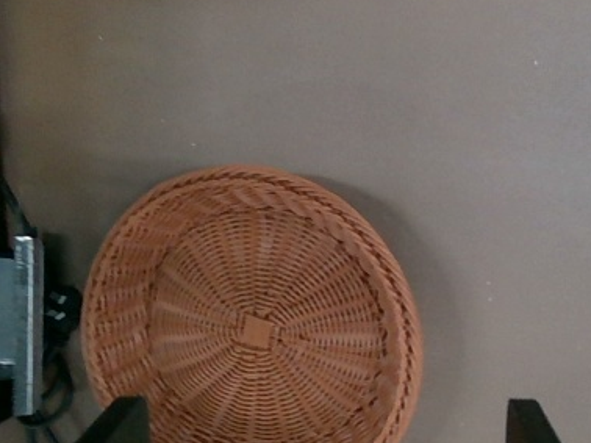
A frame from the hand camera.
What distance separates the surface at (516, 259) from the camera? Use a full sentence.
=> From where the picture was taken, the surface at (516, 259) is about 482 millimetres away.
Say the depth of the surface at (30, 226). Use a full sentence.
=> From the look of it, the surface at (30, 226) is 612 millimetres from the camera.
What's the camera depth reading for the surface at (49, 293)? Use a full sentence.
=> Along the camera's viewing axis, the surface at (49, 293) is 583 millimetres out.
Work out how far the surface at (46, 424) is from the camera's viewpoint. Use a full sentence.
=> The surface at (46, 424) lies at roughly 615 millimetres from the camera.
